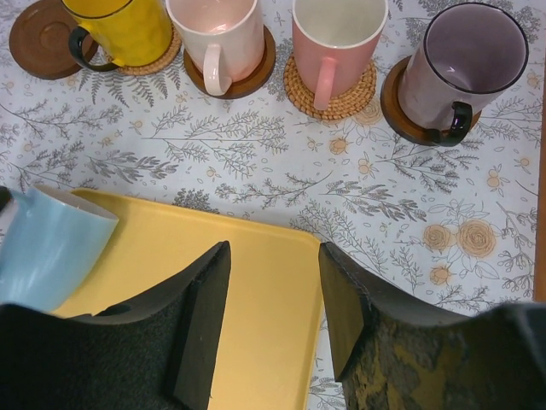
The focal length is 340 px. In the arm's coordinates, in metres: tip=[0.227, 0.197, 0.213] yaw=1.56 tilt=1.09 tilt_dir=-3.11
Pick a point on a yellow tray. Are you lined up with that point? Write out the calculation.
Yellow tray: at (274, 305)
Spot straight below the gripper: (290, 268)
Error right in the picture ≈ -0.016 m
Error up in the picture ≈ -0.037 m
Picture right, in the arm's axes = (cos(yaw), sin(yaw)) = (cos(1.56), sin(1.56)) = (0.011, 1.000)
Picture up, in the arm's axes = (-sin(yaw), cos(yaw)) = (-1.000, 0.011)
Move = error right × picture right + error up × picture up = -0.016 × (0.011, 1.000) + (-0.037) × (-1.000, 0.011) = (0.037, -0.016) m
Target = tip + move = (0.227, 0.197) + (0.037, -0.016) = (0.264, 0.181) m
Distance to move = √(0.037² + (-0.016)²) = 0.040 m
Lined up (within 0.02 m)? 0.040 ≥ 0.02, so no
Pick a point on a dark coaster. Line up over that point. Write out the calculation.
Dark coaster: at (241, 89)
Spot straight below the gripper: (290, 268)
Error right in the picture ≈ -0.053 m
Error up in the picture ≈ 0.199 m
Picture right, in the arm's axes = (cos(yaw), sin(yaw)) = (cos(1.56), sin(1.56)) = (0.011, 1.000)
Picture up, in the arm's axes = (-sin(yaw), cos(yaw)) = (-1.000, 0.011)
Move = error right × picture right + error up × picture up = -0.053 × (0.011, 1.000) + 0.199 × (-1.000, 0.011) = (-0.200, -0.051) m
Target = tip + move = (0.227, 0.197) + (-0.200, -0.051) = (0.027, 0.146) m
Distance to move = √((-0.200)² + (-0.051)²) = 0.206 m
Lined up before moving (within 0.02 m)? 0.206 ≥ 0.02, so no
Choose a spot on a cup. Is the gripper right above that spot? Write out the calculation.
Cup: at (209, 34)
Spot straight below the gripper: (290, 268)
Error right in the picture ≈ -0.067 m
Error up in the picture ≈ 0.201 m
Picture right, in the arm's axes = (cos(yaw), sin(yaw)) = (cos(1.56), sin(1.56)) = (0.011, 1.000)
Picture up, in the arm's axes = (-sin(yaw), cos(yaw)) = (-1.000, 0.011)
Move = error right × picture right + error up × picture up = -0.067 × (0.011, 1.000) + 0.201 × (-1.000, 0.011) = (-0.202, -0.065) m
Target = tip + move = (0.227, 0.197) + (-0.202, -0.065) = (0.025, 0.132) m
Distance to move = √((-0.202)² + (-0.065)²) = 0.212 m
Lined up (within 0.02 m)? 0.212 ≥ 0.02, so no
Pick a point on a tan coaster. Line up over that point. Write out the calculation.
Tan coaster: at (353, 100)
Spot straight below the gripper: (290, 268)
Error right in the picture ≈ 0.073 m
Error up in the picture ≈ 0.186 m
Picture right, in the arm's axes = (cos(yaw), sin(yaw)) = (cos(1.56), sin(1.56)) = (0.011, 1.000)
Picture up, in the arm's axes = (-sin(yaw), cos(yaw)) = (-1.000, 0.011)
Move = error right × picture right + error up × picture up = 0.073 × (0.011, 1.000) + 0.186 × (-1.000, 0.011) = (-0.185, 0.075) m
Target = tip + move = (0.227, 0.197) + (-0.185, 0.075) = (0.042, 0.272) m
Distance to move = √((-0.185)² + 0.075²) = 0.200 m
Lined up before moving (within 0.02 m)? 0.200 ≥ 0.02, so no
